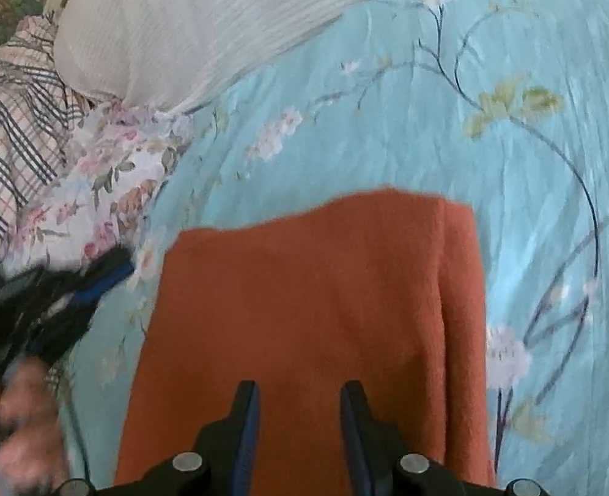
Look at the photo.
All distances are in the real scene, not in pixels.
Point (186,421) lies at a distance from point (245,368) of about 4.6 centimetres.
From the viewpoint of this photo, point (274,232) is 23.5 centimetres away.
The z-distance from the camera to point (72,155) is 63.5 centimetres.
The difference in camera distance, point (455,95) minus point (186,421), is 5.7 centimetres.
